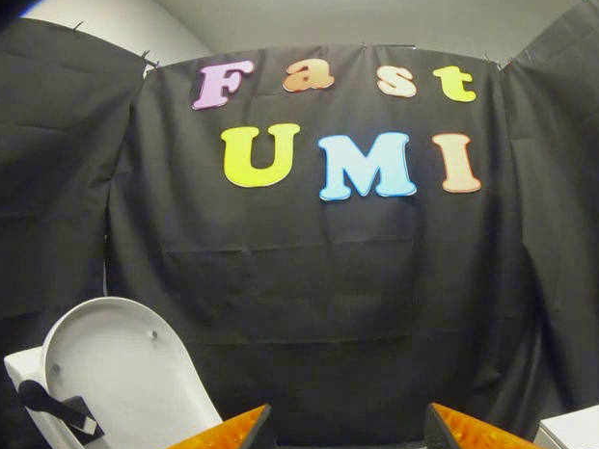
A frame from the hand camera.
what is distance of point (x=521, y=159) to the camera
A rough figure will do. 1.0m
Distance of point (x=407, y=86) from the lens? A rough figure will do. 1.3m
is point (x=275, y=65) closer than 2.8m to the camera Yes
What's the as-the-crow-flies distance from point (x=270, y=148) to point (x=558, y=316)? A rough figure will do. 1.3m
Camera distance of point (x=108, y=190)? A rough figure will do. 1.2m
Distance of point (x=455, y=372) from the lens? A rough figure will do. 0.9m
